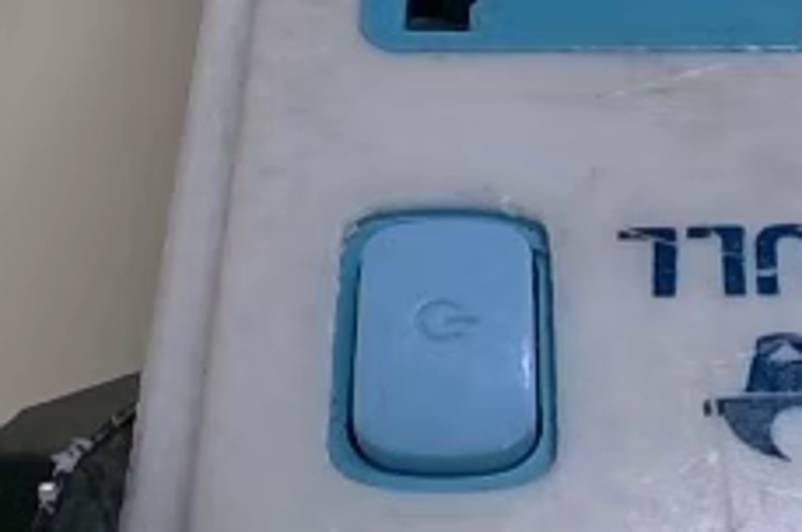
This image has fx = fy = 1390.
Operator: camera frame is x right, y down, z forward. where is the power strip, in centimetres?
Robot: (0.9, 0.8, 7.7)
Operator: From the gripper camera's point of view, where exactly is the blue switch? Please answer with x, y, z in centimetres using the axes x right, y down, z forward.
Robot: (-0.1, 0.1, 8.2)
